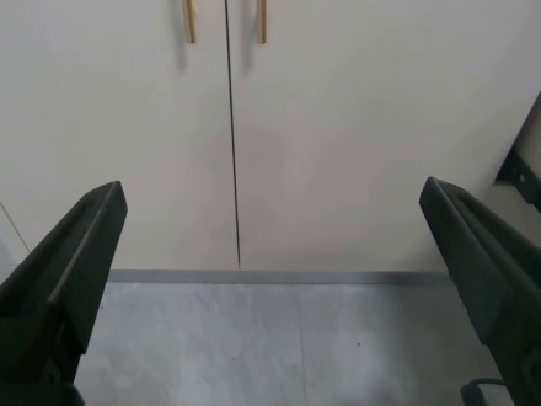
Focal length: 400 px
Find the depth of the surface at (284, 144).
22.8 inches or so.
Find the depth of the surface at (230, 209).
26.0 inches or so.
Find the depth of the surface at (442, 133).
22.8 inches or so.
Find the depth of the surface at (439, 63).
20.1 inches or so.
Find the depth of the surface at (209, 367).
28.3 inches or so.
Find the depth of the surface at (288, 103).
21.2 inches or so.
